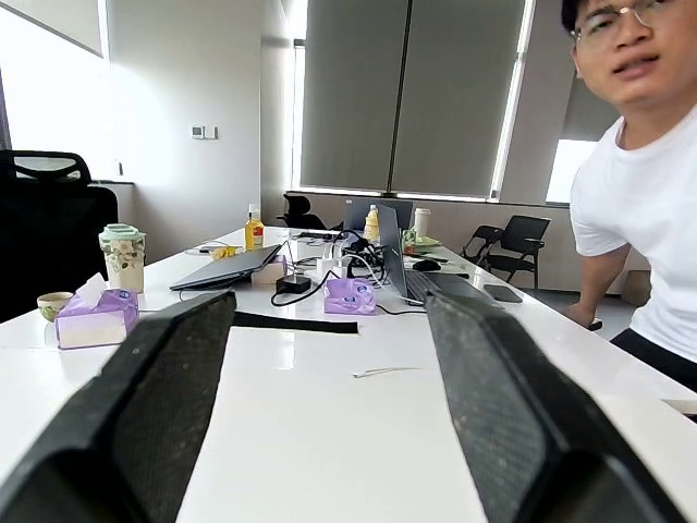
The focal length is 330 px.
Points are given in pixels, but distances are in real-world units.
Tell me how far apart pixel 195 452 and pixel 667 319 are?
3.283 ft

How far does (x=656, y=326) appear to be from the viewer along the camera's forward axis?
766 millimetres

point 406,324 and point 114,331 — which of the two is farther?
point 406,324

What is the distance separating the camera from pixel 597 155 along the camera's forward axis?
70.3 cm

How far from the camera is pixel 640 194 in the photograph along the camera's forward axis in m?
0.612

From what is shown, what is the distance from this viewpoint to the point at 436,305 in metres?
0.094

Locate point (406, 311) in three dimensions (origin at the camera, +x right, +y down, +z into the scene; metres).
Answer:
(0.163, 0.072, 0.785)

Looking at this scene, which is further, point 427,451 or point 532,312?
point 532,312

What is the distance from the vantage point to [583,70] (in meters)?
0.528

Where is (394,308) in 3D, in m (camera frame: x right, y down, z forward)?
(0.135, 0.066, 0.786)

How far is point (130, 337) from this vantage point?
0.069 metres

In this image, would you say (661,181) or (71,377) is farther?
(661,181)

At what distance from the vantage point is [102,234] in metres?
0.722

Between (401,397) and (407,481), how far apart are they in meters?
0.138

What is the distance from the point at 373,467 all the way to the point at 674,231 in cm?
66.4

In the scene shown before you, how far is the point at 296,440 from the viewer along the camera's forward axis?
0.367 metres

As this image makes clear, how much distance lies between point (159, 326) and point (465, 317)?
6.8 centimetres

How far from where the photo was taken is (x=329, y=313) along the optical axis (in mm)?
737

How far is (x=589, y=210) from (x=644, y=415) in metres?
0.468

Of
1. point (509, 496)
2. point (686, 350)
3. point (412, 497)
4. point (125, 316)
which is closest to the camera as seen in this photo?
point (509, 496)

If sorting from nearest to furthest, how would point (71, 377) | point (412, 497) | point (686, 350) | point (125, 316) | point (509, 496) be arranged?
point (509, 496), point (412, 497), point (71, 377), point (125, 316), point (686, 350)

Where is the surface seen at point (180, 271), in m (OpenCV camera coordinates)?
(-0.469, -0.027, 0.988)

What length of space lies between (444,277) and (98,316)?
3.004ft
